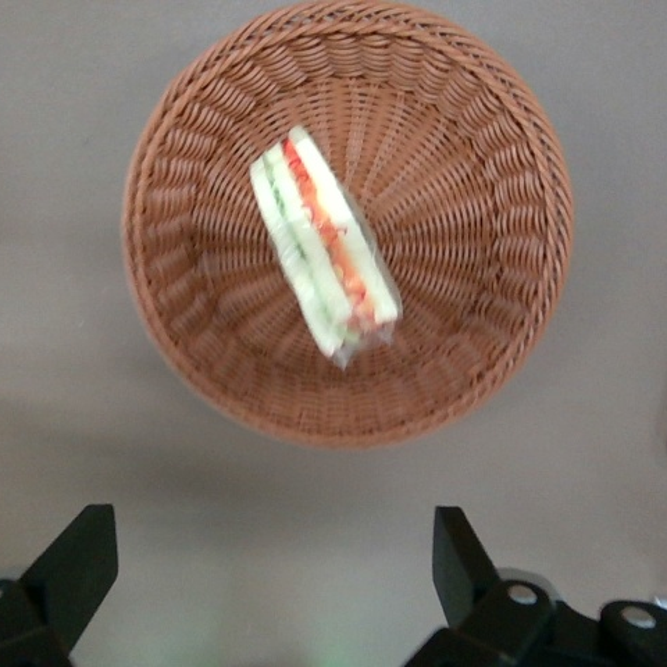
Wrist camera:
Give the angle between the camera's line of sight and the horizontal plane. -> about 69 degrees
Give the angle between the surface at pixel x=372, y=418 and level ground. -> about 55 degrees
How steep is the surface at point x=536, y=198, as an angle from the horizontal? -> about 68 degrees
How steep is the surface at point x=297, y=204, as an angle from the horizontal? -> about 43 degrees
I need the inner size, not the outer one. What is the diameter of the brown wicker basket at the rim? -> about 0.27 m
